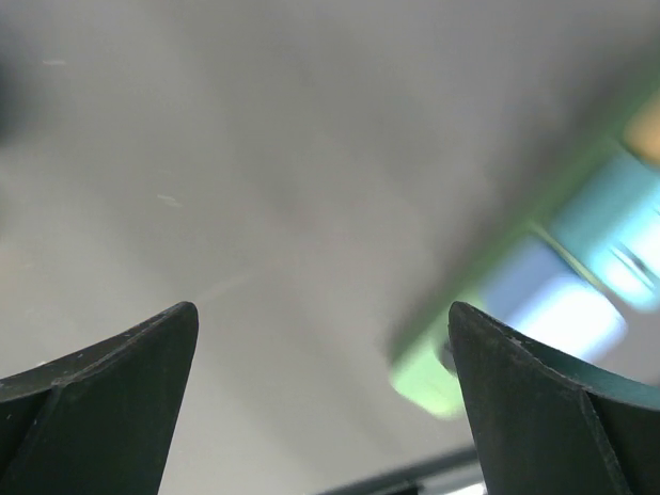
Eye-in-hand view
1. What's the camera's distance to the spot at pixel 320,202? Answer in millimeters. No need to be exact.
Estimated at 226 millimetres.
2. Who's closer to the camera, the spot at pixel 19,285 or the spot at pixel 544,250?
The spot at pixel 544,250 is nearer the lens.
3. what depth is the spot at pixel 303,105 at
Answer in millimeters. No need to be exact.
208 millimetres from the camera.
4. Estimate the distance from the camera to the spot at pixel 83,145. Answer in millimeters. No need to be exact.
Looks like 228 millimetres.
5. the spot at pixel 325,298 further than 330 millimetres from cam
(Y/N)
N
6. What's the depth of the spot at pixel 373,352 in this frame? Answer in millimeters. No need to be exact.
I'd estimate 261 millimetres.
